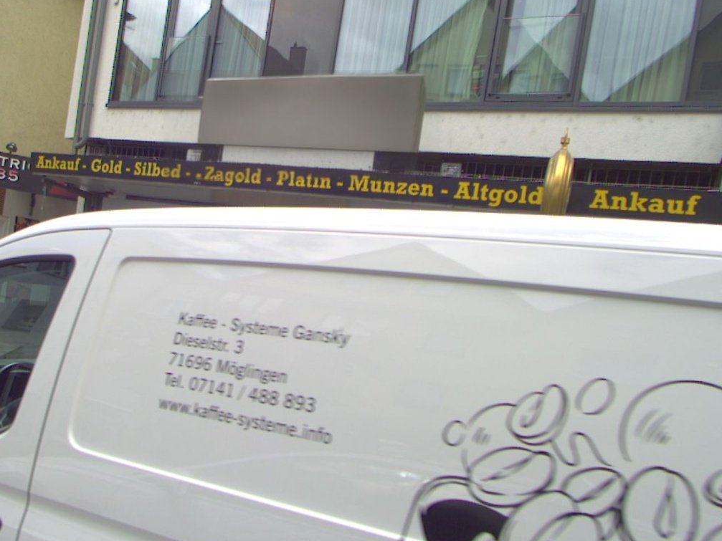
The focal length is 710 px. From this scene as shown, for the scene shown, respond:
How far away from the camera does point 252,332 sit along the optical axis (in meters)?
1.59

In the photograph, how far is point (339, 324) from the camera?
4.20 feet

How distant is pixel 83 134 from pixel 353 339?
37.6 ft

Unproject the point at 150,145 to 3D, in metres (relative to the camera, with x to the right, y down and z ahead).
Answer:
(-3.48, -1.99, 11.39)

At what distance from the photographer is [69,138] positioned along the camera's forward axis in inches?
462

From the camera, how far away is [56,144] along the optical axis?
1417cm

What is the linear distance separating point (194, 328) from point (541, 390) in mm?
775

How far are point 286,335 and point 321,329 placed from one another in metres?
0.07

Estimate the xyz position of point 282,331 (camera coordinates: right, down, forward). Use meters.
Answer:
(-0.16, 0.12, 1.38)

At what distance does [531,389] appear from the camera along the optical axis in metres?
1.51

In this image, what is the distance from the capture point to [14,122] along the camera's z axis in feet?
43.1

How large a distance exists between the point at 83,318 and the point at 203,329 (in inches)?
14.9

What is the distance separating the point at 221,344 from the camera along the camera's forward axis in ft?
4.89

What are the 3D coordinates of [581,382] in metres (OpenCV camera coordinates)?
(0.35, 0.18, 1.22)

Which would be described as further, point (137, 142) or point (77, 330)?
point (137, 142)

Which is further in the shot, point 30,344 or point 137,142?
point 137,142

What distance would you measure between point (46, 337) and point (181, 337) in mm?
457

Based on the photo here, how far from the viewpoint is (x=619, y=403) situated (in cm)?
146

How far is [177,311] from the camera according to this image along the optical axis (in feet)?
5.60

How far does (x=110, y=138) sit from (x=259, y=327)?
36.2 feet
